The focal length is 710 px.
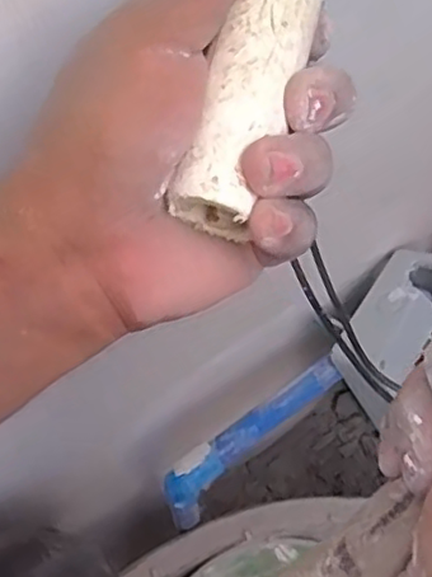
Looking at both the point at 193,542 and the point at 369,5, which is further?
the point at 193,542

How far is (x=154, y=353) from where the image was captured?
1.744ft

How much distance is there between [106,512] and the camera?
647 mm

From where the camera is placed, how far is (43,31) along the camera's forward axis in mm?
243

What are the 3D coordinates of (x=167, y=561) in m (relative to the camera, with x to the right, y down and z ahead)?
(-0.037, 0.204, 0.564)

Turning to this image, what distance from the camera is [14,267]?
195 millimetres

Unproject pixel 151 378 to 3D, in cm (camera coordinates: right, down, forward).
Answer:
(-4.7, 6.5, 53.5)

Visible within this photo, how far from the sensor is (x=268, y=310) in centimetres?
54.1

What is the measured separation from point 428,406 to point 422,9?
0.841 feet

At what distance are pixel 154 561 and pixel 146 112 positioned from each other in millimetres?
457

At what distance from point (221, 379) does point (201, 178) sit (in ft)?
1.273

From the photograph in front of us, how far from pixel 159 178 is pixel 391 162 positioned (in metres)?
0.300

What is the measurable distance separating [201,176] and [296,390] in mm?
355

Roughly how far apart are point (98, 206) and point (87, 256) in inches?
0.57

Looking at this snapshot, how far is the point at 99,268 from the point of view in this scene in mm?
199

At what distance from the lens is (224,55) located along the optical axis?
20.7cm

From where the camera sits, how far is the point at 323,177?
0.675ft

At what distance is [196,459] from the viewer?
50.5 centimetres

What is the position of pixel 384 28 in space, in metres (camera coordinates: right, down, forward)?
(0.089, -0.137, 0.361)
